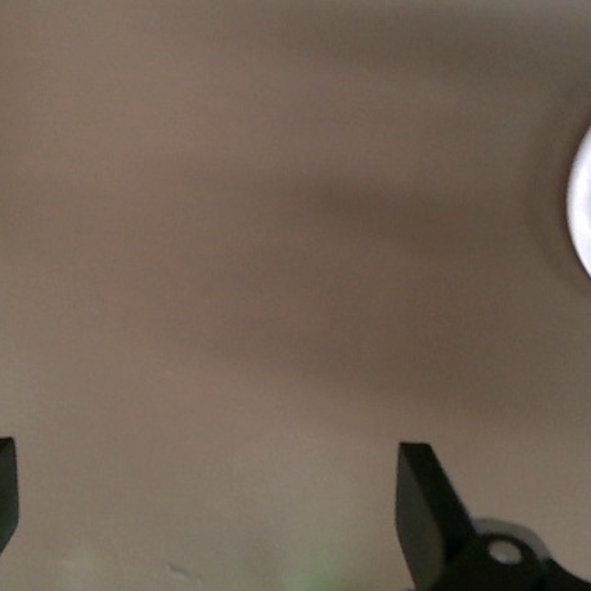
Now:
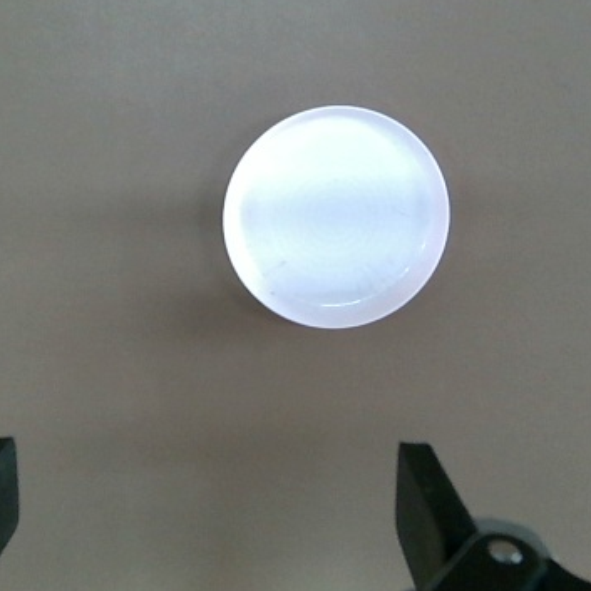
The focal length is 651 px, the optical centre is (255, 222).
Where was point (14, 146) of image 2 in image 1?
[297, 7]
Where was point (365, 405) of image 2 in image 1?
out of view
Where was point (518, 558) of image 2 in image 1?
on the gripper
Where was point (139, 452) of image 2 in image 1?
[370, 404]
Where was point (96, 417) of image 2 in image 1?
[328, 356]
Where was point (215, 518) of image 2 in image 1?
hidden
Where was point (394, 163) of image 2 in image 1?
out of view
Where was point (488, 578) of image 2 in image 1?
on the gripper
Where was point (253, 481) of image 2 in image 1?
[499, 467]
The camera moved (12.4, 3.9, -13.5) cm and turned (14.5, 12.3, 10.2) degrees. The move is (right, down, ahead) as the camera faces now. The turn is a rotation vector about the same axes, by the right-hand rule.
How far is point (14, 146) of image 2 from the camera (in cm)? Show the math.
Same point in image 1: (297, 7)
Lens distortion: small
Without the rotation = (297, 7) rotated by (-14.5, -12.3, -10.2) degrees = (135, 185)
Shift in x = 135 − 14 = 121 px
Pixels from centre = 135 − 255 = -120 px
Depth = (focal length × move right − pixels from centre × move ahead) / shift = (651 × 12.4 − (-120) × (-13.5)) / 121 = (8072.4 − 1620) / 121 = 6452.4 / 121 = 53.3 cm
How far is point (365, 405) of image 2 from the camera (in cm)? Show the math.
Same point in image 1: out of view, so can't triangulate
Depth by eye ≈ 58.0 cm
